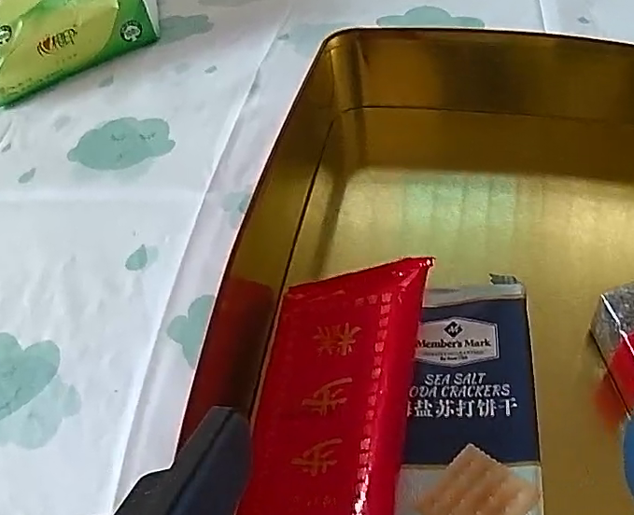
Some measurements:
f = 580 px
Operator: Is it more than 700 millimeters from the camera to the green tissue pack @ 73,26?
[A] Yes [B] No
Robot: B
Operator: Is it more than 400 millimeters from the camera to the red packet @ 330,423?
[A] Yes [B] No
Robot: B
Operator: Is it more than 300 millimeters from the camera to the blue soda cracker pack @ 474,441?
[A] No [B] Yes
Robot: A
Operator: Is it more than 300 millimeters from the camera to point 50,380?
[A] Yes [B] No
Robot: B
